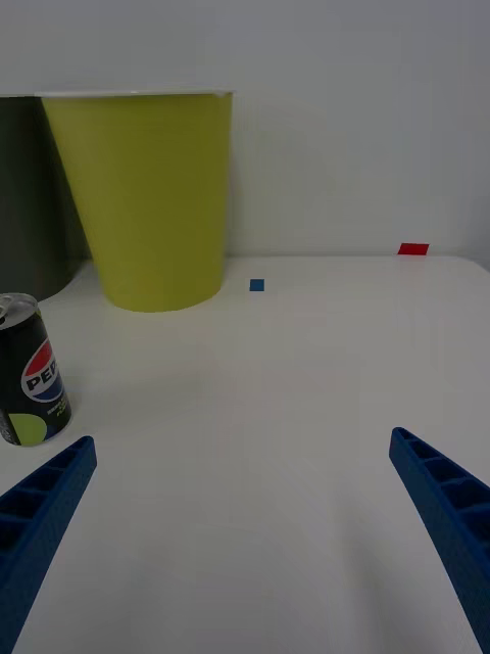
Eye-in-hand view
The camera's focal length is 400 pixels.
deeper object, point [306, 257] vs the can located at [31, 371]: point [306, 257]
distance camera to point [145, 543]: 9.3 in
point [352, 297] observed depth: 20.0 in
distance between point [323, 149] and the can located at [31, 371]: 18.5 in
point [323, 149] camera range: 21.7 in
distance camera to point [321, 444]: 11.9 in
